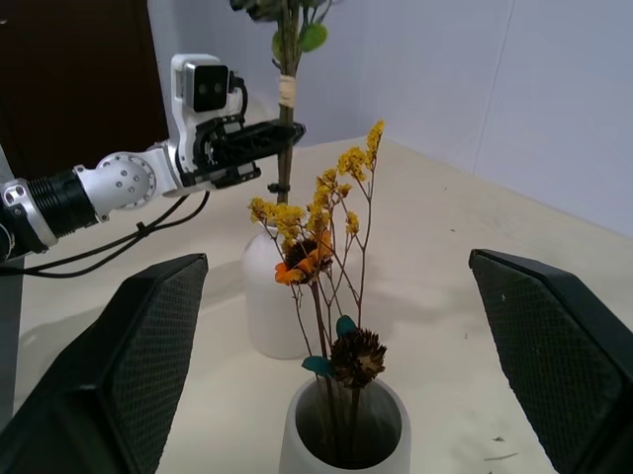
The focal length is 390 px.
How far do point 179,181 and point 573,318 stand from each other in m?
0.336

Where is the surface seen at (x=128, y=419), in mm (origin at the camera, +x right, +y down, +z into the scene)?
(-29, 29, 61)

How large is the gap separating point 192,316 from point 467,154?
0.794 m

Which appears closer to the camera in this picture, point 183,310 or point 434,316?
point 183,310

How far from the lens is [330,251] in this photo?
7.74 inches

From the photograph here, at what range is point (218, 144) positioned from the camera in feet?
1.073

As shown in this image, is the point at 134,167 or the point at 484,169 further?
the point at 484,169

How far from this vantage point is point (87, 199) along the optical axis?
1.076 feet

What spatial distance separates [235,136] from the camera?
0.322m

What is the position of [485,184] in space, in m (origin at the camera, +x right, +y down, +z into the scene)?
(0.334, -0.101, 0.749)

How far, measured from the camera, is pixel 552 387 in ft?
0.229

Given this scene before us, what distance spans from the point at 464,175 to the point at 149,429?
31.66 inches

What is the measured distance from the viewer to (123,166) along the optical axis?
336 mm

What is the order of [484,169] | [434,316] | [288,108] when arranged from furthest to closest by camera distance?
[484,169] > [434,316] > [288,108]

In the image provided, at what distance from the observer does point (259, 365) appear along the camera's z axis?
35.6 centimetres

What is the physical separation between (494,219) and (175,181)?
19.50 inches

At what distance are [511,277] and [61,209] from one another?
0.344m

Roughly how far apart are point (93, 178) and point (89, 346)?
315mm

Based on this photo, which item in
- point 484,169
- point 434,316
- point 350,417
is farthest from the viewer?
point 484,169

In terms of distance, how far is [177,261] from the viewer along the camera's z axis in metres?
0.091

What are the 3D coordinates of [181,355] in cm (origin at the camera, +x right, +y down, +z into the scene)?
(-2.8, 2.6, 8.4)

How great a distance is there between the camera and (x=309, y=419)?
196mm

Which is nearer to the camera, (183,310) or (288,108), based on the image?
(183,310)
